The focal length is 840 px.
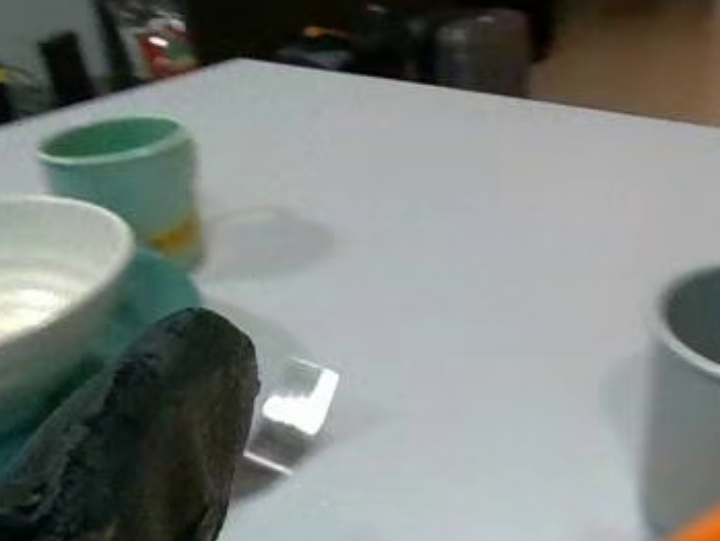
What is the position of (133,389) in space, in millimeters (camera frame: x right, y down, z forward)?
(-19, 10, 75)

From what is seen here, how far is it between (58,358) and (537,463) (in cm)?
18.1

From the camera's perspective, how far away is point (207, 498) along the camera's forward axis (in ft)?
0.27

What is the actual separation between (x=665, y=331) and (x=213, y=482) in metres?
0.19

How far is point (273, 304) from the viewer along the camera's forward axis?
1.459 feet

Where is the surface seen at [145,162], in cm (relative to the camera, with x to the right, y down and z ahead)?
(-10.7, -5.5, 44.0)

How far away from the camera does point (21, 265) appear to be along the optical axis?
15.83 inches

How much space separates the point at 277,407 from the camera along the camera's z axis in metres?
0.34

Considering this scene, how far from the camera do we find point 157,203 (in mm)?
456

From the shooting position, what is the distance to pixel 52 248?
15.70 inches

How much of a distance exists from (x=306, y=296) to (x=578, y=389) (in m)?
0.16

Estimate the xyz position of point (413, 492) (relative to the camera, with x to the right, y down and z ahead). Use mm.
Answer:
(20, 82, 309)

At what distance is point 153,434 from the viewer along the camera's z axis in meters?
0.07

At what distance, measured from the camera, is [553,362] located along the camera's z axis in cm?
37.2

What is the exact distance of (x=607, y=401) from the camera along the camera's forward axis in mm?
342
